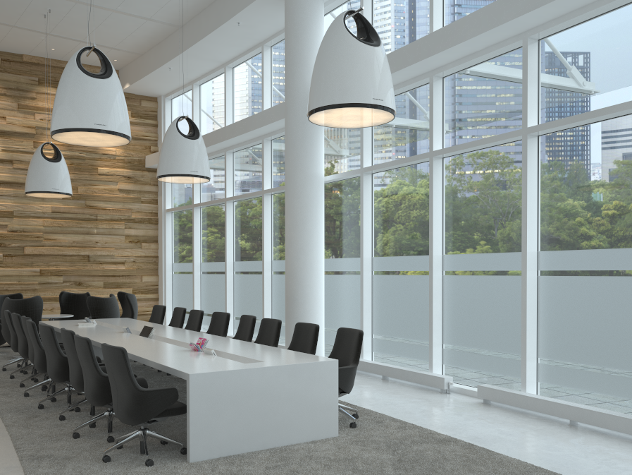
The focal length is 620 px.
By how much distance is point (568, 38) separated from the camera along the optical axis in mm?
6997

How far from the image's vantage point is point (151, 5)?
12.3m

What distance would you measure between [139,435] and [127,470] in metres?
0.41

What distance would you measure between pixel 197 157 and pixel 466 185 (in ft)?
14.2

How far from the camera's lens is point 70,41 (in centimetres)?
1416

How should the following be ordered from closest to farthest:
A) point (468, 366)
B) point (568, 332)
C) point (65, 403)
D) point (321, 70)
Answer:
point (321, 70), point (568, 332), point (65, 403), point (468, 366)

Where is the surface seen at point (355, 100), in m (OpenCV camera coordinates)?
(0.36, -1.25, 5.86)

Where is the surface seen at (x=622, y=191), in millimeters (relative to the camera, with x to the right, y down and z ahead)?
(3062, -452, 6344)

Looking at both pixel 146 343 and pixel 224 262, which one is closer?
pixel 146 343

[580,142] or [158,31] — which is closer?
[580,142]

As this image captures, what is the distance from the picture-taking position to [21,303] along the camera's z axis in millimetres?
10766

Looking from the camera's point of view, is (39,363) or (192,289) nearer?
(39,363)

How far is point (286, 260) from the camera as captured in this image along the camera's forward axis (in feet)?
34.0

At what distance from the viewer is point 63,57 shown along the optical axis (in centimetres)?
1520

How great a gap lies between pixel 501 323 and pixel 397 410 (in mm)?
1746

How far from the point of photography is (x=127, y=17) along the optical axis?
12886mm

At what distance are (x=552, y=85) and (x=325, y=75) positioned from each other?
281cm

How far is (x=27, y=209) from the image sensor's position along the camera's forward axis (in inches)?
583

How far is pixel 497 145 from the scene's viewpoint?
25.7ft

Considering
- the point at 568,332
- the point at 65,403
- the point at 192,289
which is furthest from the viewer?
the point at 192,289

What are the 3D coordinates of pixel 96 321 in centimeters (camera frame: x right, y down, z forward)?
(-376, 143, 1056)

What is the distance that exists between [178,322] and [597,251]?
259 inches

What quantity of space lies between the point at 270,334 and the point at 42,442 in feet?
10.0
